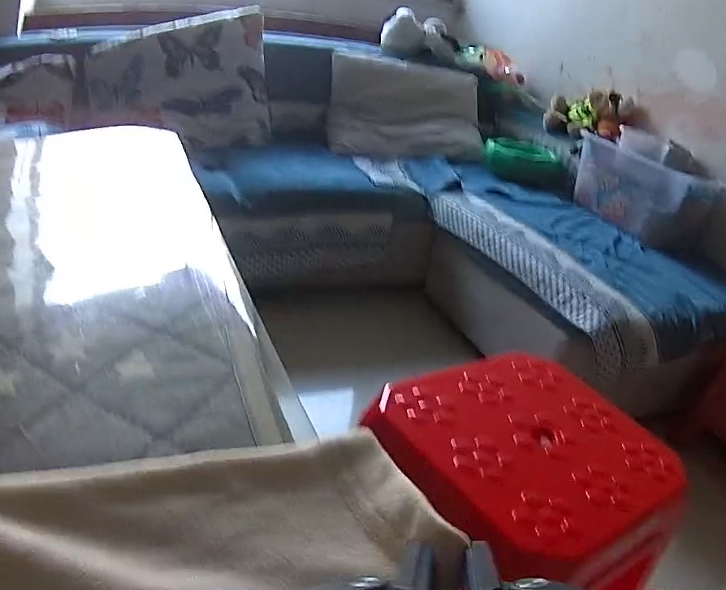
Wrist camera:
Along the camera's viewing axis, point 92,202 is 41.3 cm out.
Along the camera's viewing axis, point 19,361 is 23.5 cm out.
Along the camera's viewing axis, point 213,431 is 21.5 cm out.
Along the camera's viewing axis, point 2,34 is 170.5 cm out.
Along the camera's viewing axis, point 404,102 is 212.7 cm out.
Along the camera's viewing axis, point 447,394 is 60.0 cm out.
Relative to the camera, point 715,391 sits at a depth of 127.8 cm.
